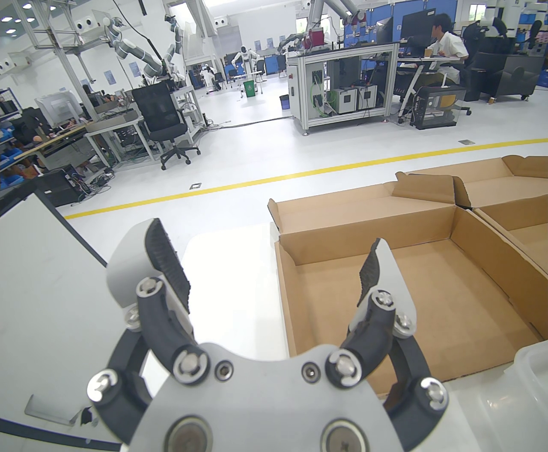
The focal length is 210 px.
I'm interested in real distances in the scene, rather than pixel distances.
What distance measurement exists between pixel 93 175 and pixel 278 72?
565.8cm

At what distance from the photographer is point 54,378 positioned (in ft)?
1.06

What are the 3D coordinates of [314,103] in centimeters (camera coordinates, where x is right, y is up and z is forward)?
(66.4, 172.9, 276.5)

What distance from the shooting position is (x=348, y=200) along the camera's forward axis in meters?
0.55

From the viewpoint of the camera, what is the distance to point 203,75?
18.889 ft

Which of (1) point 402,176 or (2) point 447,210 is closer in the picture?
(2) point 447,210

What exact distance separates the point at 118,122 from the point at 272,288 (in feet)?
12.40

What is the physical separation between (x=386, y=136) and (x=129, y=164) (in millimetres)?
3855

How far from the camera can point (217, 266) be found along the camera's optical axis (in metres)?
0.41

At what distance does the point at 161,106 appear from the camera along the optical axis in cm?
268.1

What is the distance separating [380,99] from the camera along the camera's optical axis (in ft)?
9.32

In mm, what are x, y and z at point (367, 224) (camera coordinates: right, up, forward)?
(173, 7, 347)

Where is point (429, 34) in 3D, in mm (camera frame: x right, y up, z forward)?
(1824, 2179, 2032)

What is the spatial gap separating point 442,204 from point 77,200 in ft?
12.06

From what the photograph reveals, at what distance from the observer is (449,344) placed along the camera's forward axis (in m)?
0.24

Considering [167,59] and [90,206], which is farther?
[167,59]

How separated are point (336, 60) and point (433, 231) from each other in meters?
3.30

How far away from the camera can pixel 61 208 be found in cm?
257.1

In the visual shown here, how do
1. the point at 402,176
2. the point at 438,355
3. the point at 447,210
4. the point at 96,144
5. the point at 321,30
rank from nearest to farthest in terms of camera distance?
the point at 438,355 < the point at 447,210 < the point at 402,176 < the point at 321,30 < the point at 96,144

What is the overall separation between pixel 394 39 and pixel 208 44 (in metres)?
5.08

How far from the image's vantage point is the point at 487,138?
2036mm

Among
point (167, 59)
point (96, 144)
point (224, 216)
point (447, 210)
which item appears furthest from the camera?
point (167, 59)
